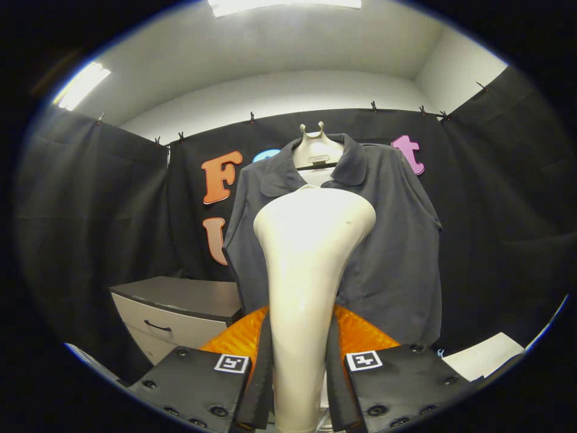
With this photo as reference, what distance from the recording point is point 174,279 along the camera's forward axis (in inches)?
26.90

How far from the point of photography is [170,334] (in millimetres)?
384

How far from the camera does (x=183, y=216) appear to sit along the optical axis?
47.21 inches

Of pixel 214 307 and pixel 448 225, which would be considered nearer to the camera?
pixel 214 307

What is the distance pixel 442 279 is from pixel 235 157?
1.481m

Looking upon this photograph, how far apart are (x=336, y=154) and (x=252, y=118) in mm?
1022

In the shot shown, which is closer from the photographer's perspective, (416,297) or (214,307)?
(416,297)

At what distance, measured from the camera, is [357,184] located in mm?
377

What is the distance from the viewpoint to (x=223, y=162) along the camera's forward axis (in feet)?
3.813

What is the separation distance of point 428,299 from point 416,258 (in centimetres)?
10.2

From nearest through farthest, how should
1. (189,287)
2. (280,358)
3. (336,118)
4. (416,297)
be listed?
(280,358)
(416,297)
(189,287)
(336,118)

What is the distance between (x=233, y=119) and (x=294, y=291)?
5.180 feet

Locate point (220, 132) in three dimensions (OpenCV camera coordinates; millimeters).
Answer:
(-483, -680, 1209)

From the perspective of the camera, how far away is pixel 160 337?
393 millimetres

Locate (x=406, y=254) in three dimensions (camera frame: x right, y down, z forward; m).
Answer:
(0.221, 0.081, 0.318)

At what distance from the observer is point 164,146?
123.5 cm

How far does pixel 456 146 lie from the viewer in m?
0.830
